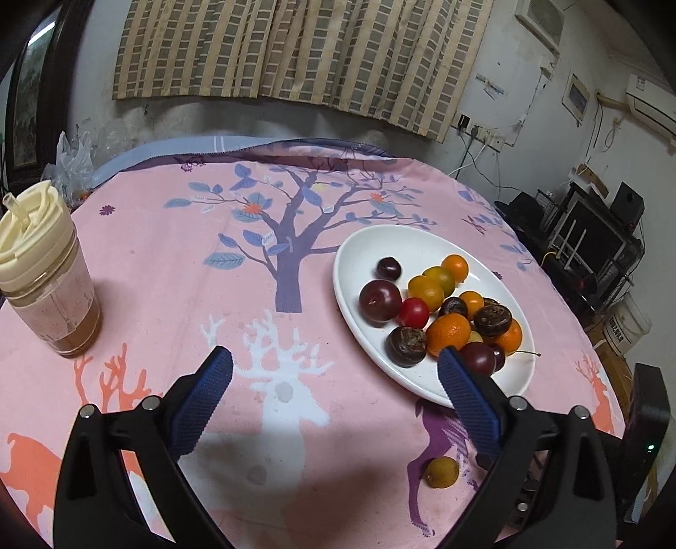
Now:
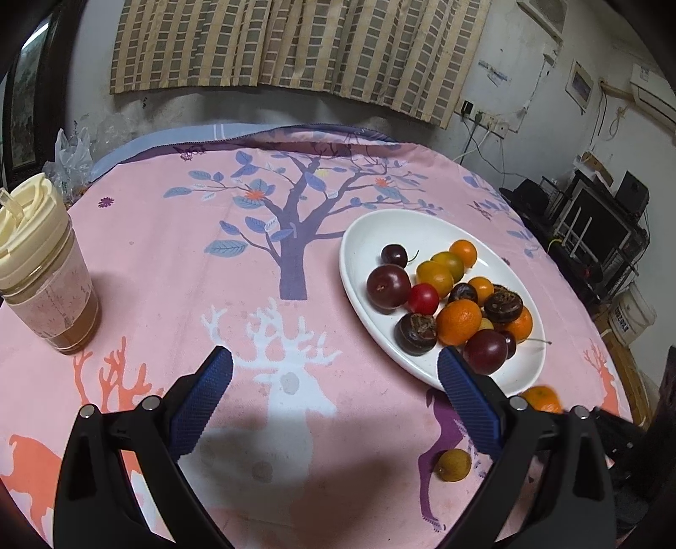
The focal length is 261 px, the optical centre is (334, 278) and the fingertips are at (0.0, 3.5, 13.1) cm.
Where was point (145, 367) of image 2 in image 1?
[145, 373]
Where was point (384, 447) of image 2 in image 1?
[374, 453]
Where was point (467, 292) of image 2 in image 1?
[457, 306]
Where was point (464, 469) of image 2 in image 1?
[452, 477]
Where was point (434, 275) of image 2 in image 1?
[425, 290]
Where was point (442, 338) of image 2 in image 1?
[431, 351]
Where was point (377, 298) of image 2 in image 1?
[368, 312]
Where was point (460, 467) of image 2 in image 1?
[448, 474]
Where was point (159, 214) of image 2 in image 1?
[159, 224]
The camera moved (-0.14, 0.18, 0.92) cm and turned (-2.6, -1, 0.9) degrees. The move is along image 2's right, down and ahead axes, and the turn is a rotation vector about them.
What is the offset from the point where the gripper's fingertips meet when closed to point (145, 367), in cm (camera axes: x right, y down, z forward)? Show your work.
In image 1: (145, 373)
Lens distortion: too large to triangulate
Estimated depth ≈ 14.1 cm
Right of the camera ≈ -13.4 cm
Down from the camera ≈ 6.4 cm
Offset = (right, down, depth) − fingertips = (-13.4, 6.4, 14.1) − (0.0, 3.5, 13.1) = (-13.4, 2.9, 1.0) cm
Would closing now pinch that exact spot? no
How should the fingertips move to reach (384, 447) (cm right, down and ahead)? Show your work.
In image 1: (374, 453)
Lens distortion: too large to triangulate
Estimated depth ≈ 14.9 cm
Right of the camera ≈ 3.5 cm
Down from the camera ≈ 11.6 cm
Offset = (right, down, depth) − fingertips = (3.5, 11.6, 14.9) − (0.0, 3.5, 13.1) = (3.5, 8.1, 1.8) cm
Would closing now pinch that exact spot? no
